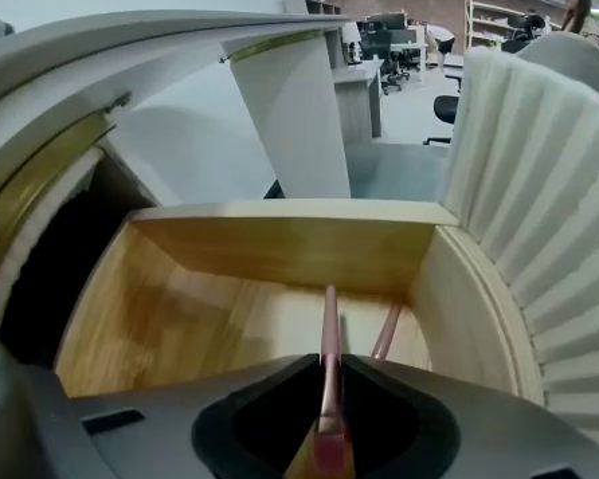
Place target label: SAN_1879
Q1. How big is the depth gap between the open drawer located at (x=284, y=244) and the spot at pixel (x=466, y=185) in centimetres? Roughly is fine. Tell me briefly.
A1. 7 centimeters more distance.

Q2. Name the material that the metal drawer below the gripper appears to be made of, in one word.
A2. Wood

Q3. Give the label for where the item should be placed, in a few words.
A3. SAN_1879

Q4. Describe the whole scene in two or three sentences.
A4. A dark gripper holds a slender pinkish object over an open wooden drawer, with a similar pinkish object lying inside. A white ribbed surface stands on the right, and pale panels are on the left. In the background is a room with desks, office chairs, shelves and a person bending over.

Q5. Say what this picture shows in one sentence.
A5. A gripper is holding a thin pinkish item above an open wooden drawer in an office-like room.

